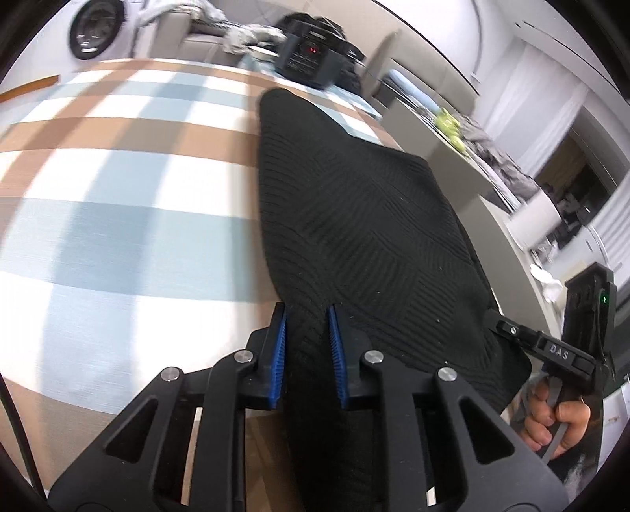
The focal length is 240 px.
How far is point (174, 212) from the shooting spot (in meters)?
0.15

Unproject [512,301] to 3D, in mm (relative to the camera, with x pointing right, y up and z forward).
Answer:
(416, -110, 361)

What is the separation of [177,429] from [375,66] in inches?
121.64

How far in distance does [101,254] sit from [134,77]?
37.0 centimetres

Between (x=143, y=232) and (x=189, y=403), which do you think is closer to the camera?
(x=189, y=403)

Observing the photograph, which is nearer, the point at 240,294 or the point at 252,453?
the point at 252,453

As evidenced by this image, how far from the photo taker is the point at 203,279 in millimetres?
132

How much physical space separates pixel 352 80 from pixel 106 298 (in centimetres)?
152.0

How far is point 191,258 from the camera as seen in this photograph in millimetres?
136

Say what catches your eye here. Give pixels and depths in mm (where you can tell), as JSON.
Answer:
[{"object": "checked tablecloth", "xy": [118, 221], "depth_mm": 124}, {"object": "black cooker", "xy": [312, 59], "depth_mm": 758}, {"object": "black knitted garment", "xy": [354, 221]}, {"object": "paper roll", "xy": [535, 224]}]

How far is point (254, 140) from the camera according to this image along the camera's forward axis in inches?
9.80

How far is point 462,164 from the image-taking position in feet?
2.59

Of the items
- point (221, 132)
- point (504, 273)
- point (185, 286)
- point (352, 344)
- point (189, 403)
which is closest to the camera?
point (189, 403)

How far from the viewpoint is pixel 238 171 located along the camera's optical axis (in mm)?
204

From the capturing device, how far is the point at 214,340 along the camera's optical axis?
114 millimetres

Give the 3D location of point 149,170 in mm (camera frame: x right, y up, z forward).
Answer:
(-131, 64, 160)

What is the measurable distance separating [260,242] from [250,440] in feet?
0.41

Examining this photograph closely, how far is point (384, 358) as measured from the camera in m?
0.07
